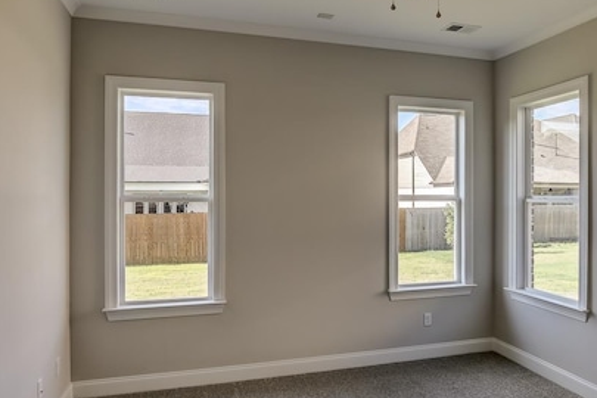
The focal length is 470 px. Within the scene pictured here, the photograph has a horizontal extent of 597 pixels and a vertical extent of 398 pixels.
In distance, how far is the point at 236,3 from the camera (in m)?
3.32

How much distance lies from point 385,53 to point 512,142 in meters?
1.37

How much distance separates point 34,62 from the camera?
8.78 ft

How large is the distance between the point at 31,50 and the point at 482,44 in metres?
3.46

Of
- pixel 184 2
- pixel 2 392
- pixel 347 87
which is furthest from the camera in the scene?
pixel 347 87

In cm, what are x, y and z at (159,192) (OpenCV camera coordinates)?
(-105, -5, 363)

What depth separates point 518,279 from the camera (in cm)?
401

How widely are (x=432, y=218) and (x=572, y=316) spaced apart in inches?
53.9

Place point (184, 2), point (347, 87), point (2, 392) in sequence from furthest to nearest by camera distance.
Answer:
point (347, 87) > point (184, 2) > point (2, 392)

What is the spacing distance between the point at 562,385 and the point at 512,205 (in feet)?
4.91

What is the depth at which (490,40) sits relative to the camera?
3945 mm

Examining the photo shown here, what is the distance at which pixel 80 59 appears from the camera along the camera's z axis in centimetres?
344

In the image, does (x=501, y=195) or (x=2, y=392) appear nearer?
(x=2, y=392)

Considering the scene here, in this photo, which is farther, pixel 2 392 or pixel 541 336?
pixel 541 336

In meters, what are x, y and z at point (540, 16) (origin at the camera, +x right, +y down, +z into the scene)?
(1.83, -1.37, 3.39)

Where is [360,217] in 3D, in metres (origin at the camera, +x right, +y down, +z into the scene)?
(0.54, 0.16, 3.95)

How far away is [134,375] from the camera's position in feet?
11.6

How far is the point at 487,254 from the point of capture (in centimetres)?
426

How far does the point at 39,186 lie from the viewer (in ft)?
9.07

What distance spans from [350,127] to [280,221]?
0.99 meters

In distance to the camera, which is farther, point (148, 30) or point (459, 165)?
point (459, 165)

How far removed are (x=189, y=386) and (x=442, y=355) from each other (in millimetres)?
2197

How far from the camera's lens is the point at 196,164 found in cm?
370
